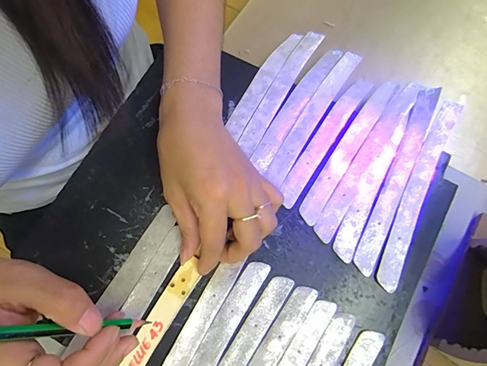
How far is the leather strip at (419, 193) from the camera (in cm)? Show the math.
Edges: (451, 101), (382, 287)
True size ≈ 18.0 cm
Apparent size = √((451 - 382)² + (287 - 101)²) = 198 px
Focal length ≈ 330 px
Distance from the camera = focal length × true size / apparent size = 330 × 18.0 / 198 = 30.0 cm
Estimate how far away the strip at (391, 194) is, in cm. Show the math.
Edges: (433, 88), (360, 272)
True size ≈ 18.0 cm
Apparent size = √((433 - 360)² + (272 - 88)²) = 198 px
Distance from the camera = focal length × true size / apparent size = 330 × 18.0 / 198 = 30.0 cm
